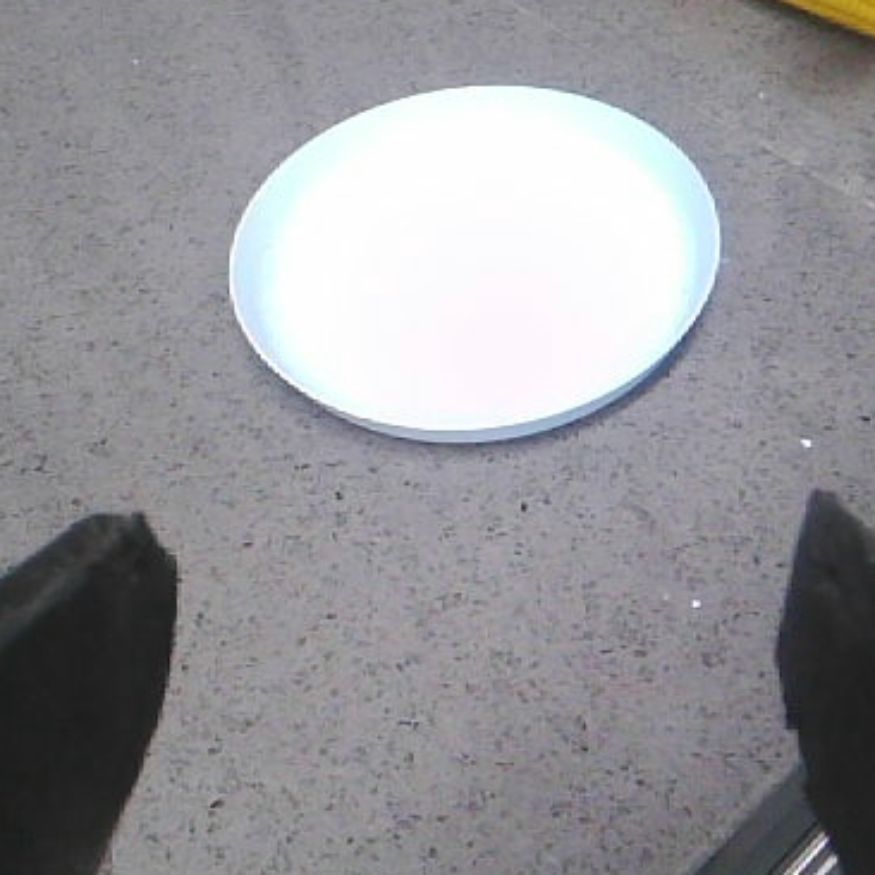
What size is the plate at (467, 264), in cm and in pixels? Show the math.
True size: about 18.0 cm
Opposite edges: (230, 264), (718, 264)
Size in pixels = 718 - 230 = 488 px
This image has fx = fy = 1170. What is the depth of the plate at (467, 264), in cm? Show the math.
Distance = focal length * true size / size in pixels = 1170 * 18.0 / 488 = 43.2 cm
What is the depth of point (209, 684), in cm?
34.6
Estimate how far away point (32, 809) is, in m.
0.09
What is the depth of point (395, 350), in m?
0.42
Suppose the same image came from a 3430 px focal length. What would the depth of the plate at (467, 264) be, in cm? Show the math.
Distance = focal length * true size / size in pixels = 3430 * 18.0 / 488 = 126.5 cm
